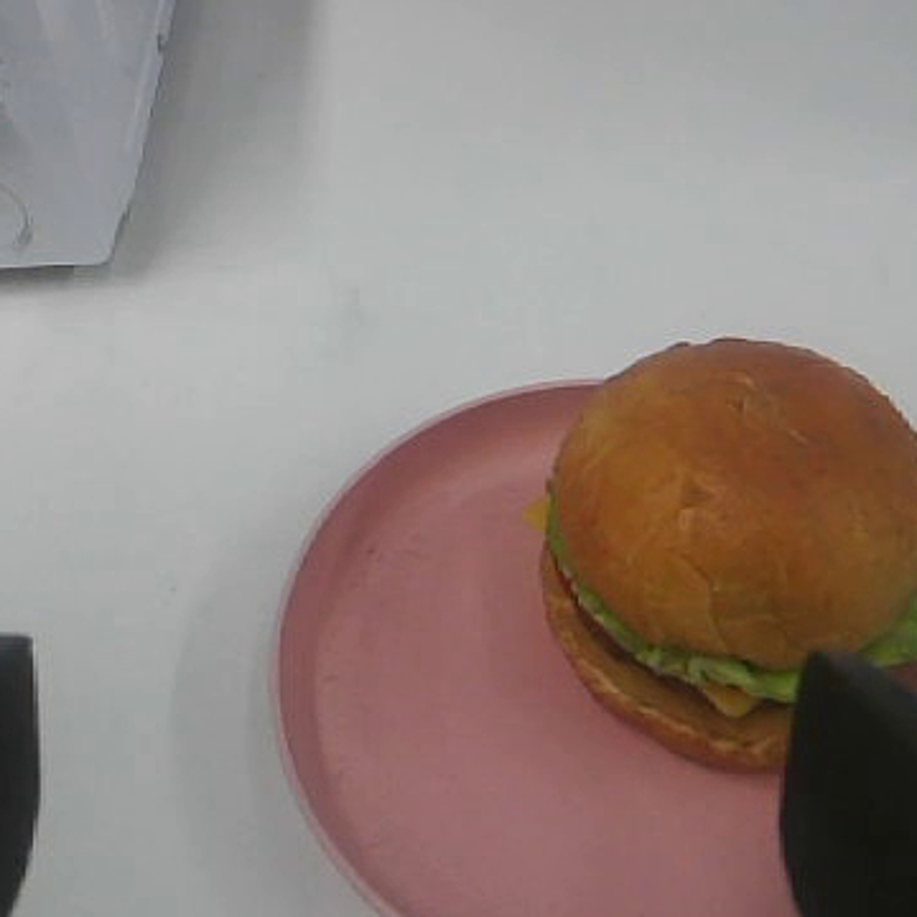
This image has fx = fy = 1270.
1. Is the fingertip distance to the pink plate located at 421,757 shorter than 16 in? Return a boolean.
True
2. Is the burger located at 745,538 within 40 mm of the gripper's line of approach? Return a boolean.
False
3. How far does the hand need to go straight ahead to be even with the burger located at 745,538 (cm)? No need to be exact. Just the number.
17
